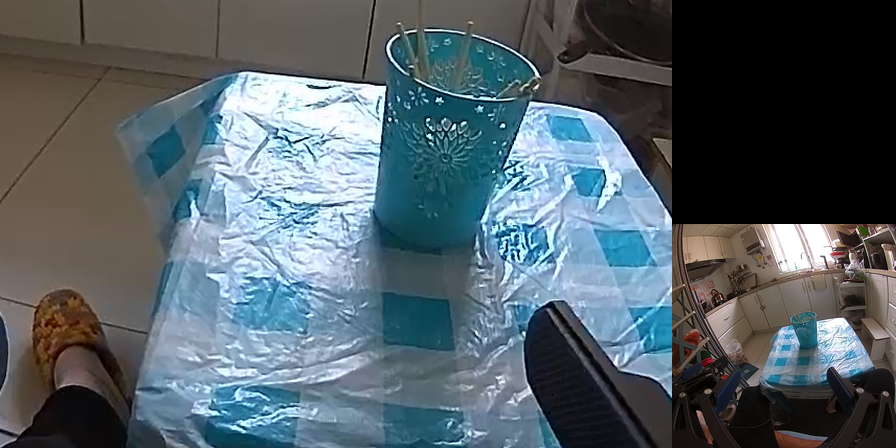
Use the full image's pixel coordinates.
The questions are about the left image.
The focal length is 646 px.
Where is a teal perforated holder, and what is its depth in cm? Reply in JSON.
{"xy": [445, 143], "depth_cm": 48.3}
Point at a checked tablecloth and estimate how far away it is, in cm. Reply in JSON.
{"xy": [434, 337], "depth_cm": 45.0}
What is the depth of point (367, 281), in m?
0.499
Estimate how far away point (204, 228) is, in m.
0.535
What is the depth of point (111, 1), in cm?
158.6
